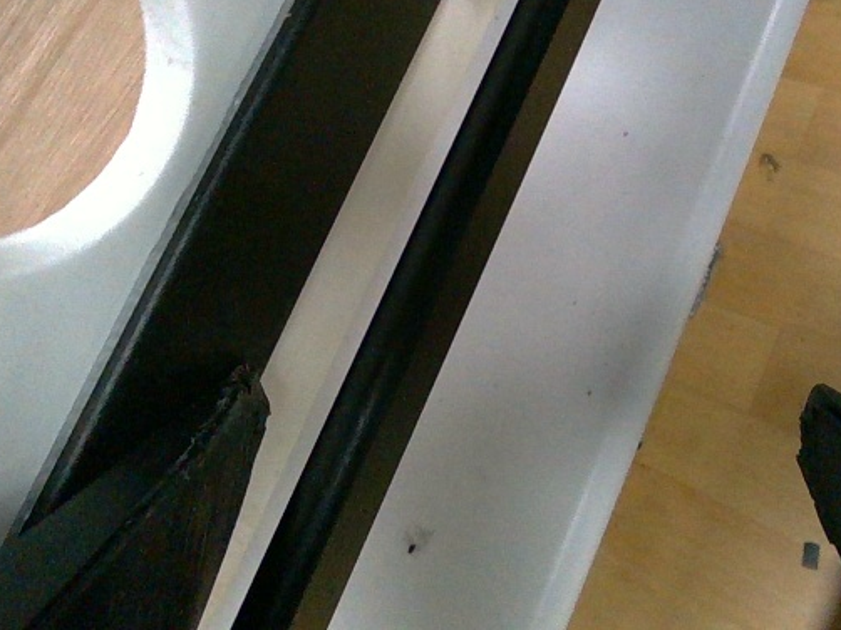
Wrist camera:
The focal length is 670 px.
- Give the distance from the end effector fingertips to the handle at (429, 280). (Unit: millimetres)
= 20
